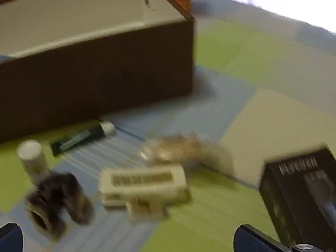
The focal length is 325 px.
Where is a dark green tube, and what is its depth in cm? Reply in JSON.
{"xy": [82, 136], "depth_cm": 38.5}
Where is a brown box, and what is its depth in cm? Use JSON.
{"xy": [60, 92], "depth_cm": 37.0}
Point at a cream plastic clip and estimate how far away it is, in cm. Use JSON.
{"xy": [142, 185], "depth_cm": 30.6}
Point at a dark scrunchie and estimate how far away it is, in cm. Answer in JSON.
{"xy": [60, 201], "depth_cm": 31.3}
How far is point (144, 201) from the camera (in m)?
0.304
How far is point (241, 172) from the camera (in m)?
0.333
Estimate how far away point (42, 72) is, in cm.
34.1
